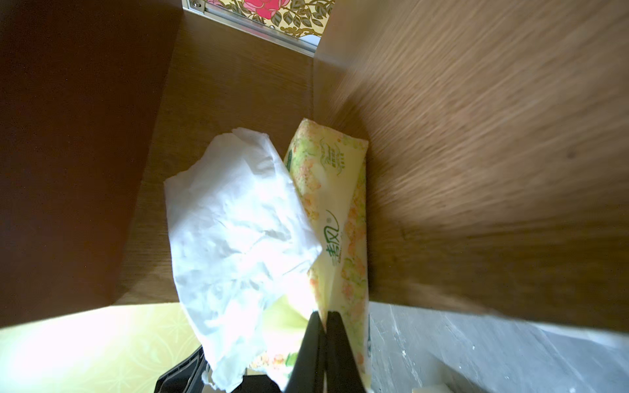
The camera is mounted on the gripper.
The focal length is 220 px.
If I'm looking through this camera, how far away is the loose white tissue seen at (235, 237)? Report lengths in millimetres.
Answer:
Approximately 115mm
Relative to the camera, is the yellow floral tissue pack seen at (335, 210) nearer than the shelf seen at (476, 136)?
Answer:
No
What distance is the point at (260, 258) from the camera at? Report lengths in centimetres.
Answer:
Approximately 10.3cm
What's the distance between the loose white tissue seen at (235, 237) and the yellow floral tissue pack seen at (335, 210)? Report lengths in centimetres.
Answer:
Approximately 5.4cm
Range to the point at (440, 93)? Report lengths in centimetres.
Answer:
Approximately 9.3cm
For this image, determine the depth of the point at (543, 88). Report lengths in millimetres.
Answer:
Approximately 62mm
